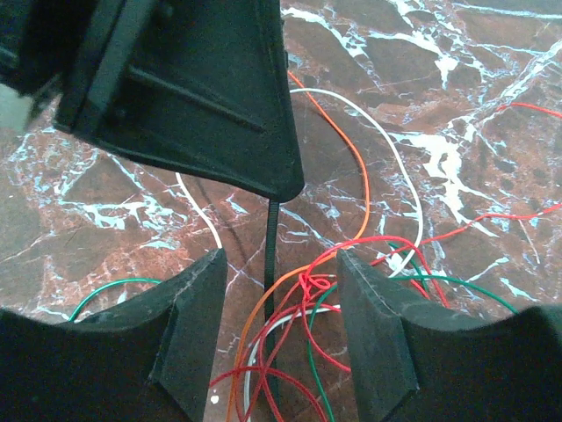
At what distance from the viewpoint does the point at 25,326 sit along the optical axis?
0.110 feet

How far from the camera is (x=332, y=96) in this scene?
26.0 centimetres

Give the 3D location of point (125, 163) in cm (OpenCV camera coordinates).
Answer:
(-10.1, -3.2, 21.9)

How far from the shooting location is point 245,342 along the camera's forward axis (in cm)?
17.3

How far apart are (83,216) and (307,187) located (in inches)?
5.31

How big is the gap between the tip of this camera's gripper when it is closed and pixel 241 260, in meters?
0.05

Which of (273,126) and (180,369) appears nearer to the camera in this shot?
(180,369)

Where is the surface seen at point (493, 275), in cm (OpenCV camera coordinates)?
(12.3, 3.6, 20.0)

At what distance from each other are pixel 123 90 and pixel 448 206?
19.9 centimetres

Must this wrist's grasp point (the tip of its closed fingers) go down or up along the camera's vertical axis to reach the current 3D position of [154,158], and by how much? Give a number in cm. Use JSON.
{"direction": "up", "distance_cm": 3.4}

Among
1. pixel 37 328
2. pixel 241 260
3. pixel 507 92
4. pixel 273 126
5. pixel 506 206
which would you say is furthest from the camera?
pixel 507 92

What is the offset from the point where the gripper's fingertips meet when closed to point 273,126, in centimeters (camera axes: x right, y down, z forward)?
(0.2, -4.7, -3.4)

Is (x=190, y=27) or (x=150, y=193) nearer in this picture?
(x=190, y=27)

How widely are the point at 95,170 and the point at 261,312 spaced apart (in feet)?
0.45

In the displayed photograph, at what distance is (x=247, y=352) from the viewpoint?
17.1cm

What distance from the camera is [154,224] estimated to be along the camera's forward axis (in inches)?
7.90

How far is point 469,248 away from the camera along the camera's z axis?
0.21 meters

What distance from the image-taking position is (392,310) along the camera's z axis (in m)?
0.08

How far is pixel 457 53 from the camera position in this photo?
0.30 meters

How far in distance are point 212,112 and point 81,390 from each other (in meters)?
0.08

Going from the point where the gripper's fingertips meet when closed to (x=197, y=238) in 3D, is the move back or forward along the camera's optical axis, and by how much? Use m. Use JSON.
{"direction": "forward", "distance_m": 0.049}

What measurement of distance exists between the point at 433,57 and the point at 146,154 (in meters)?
0.28

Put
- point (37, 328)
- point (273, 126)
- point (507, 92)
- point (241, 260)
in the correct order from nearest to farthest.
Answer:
point (37, 328) < point (273, 126) < point (241, 260) < point (507, 92)

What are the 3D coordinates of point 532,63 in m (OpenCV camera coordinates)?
(0.216, -0.130, 0.296)

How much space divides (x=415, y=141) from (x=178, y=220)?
17.0 cm

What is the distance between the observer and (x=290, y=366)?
6.68 inches
